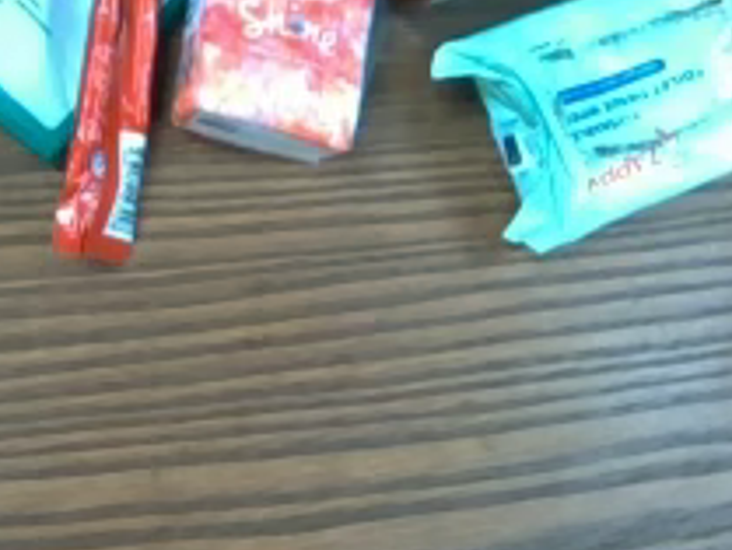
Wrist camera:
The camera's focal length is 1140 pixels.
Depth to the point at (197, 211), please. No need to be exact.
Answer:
14 inches, roughly.
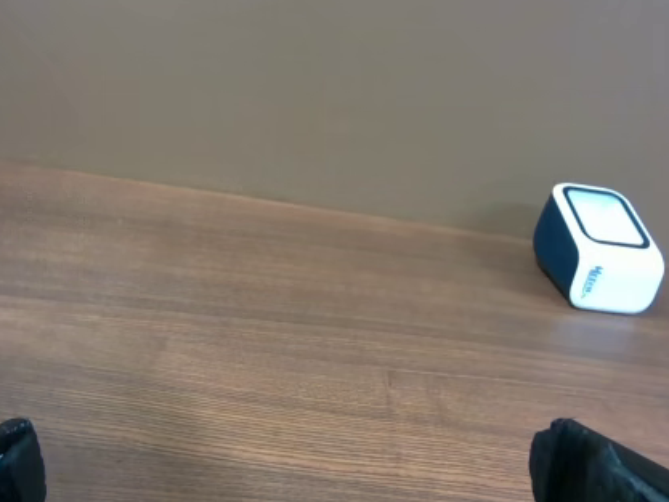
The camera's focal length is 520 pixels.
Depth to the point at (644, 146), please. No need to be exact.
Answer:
24 inches, roughly.
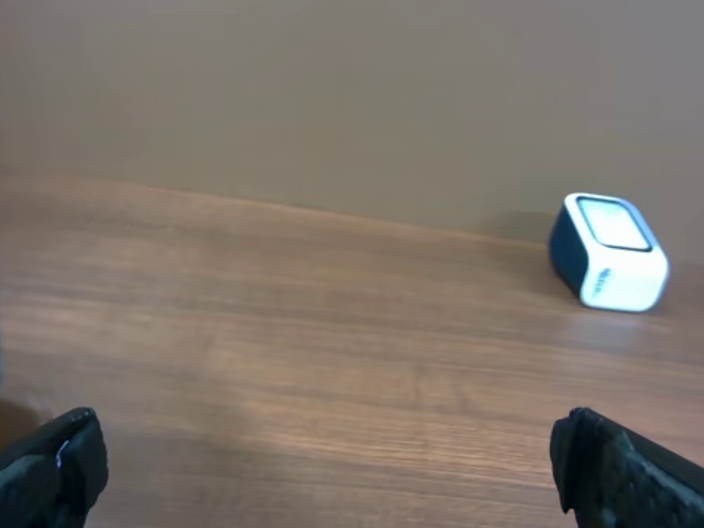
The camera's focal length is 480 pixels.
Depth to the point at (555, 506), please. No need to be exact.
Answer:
12 inches, roughly.
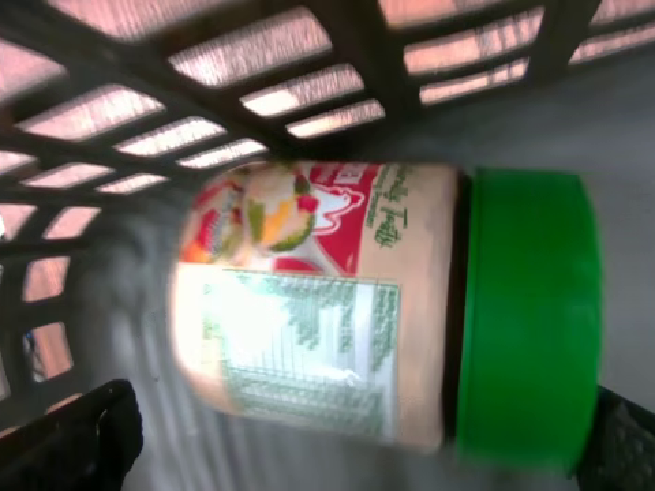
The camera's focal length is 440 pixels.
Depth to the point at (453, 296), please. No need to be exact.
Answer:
3 inches, roughly.
